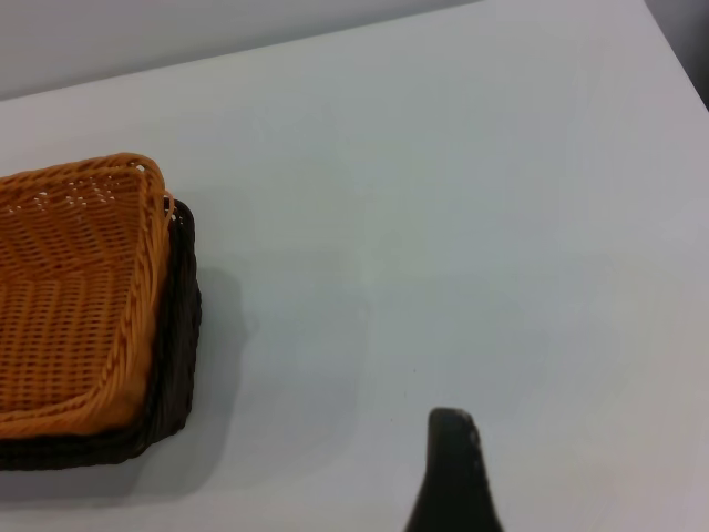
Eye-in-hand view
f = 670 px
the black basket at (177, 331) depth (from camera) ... 18.2 inches.
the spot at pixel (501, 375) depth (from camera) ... 19.3 inches.
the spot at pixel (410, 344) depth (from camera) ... 20.2 inches.
